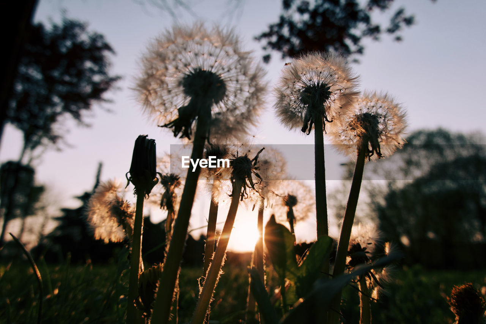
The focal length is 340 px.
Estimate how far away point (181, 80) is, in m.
0.159
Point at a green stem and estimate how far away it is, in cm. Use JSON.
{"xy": [180, 227], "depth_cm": 12.1}
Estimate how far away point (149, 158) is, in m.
0.152
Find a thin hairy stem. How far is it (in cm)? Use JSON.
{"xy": [218, 258], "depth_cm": 13.9}
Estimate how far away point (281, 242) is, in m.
0.125
